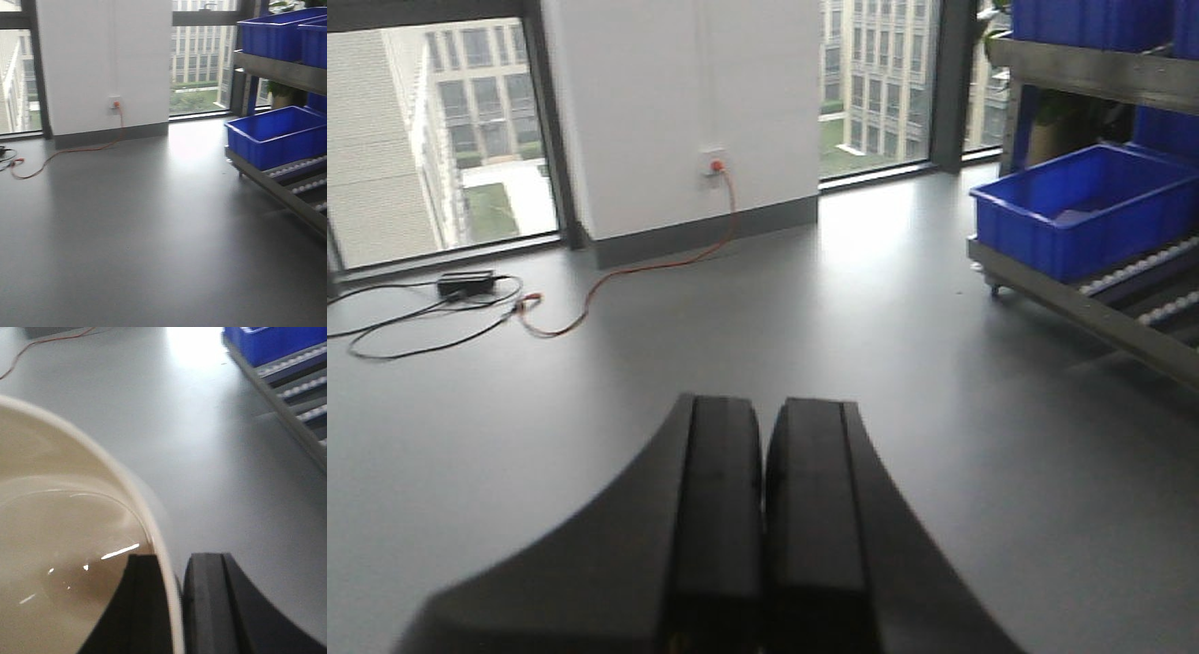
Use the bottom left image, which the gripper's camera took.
is the spot at (292, 637) further away than 4 cm from cam
Return a boolean.
True
closer one? the spot at (3, 518) / the grey floor at (187, 440)
spot at (3, 518)
What's the length of the vector from the white bin at (36, 538) to the grey floor at (187, 440) in centimetres?
143.0
Next: the white bin at (36, 538) or the spot at (153, 333), which is closer to the camera?
white bin at (36, 538)
Work out how far the spot at (219, 415) is from the camera's viewpoint. (Unit: centimetres)
165.6
Depth estimate for the spot at (279, 339), please. (Unit: centimetres)
144.1
please estimate depth for the spot at (45, 530)
(Unit: centimetres)
18.1
